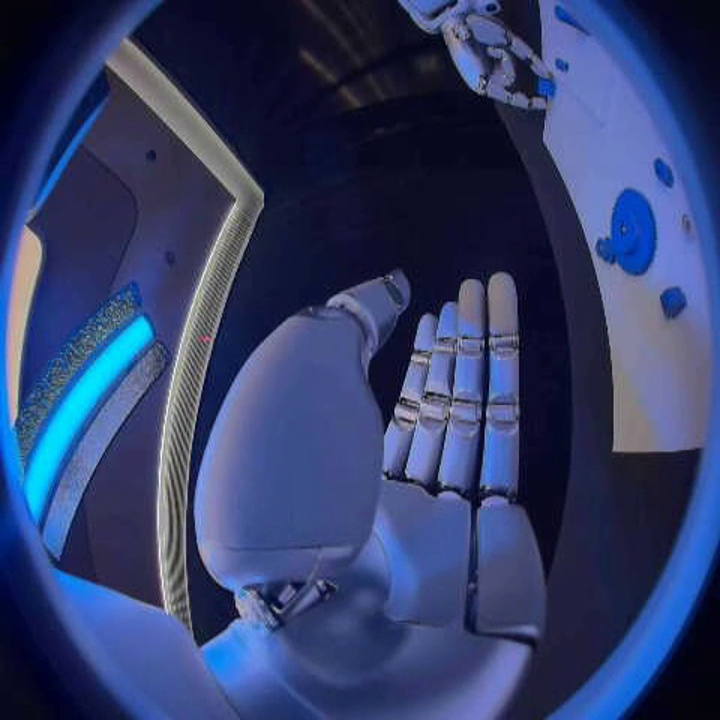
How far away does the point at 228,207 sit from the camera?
126.0 centimetres

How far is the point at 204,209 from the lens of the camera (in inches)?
43.39

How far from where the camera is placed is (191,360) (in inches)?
41.76

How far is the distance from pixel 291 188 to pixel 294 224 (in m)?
0.450

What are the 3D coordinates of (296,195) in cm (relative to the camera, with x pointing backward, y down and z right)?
(-123.6, -94.7, -47.5)

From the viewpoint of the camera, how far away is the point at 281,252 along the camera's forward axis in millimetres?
1093

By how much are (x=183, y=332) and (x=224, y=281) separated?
41.5cm

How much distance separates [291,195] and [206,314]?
91.4 cm

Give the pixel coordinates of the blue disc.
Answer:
(630, 233)

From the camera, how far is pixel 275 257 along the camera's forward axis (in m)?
1.110

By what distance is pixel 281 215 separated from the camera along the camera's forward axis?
4.087ft

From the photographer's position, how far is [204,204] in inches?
43.26

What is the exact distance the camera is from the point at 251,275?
3.878ft

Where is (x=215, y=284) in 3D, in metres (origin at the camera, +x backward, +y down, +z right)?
(-1.195, -0.438, -1.052)

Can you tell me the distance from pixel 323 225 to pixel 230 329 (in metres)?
0.766
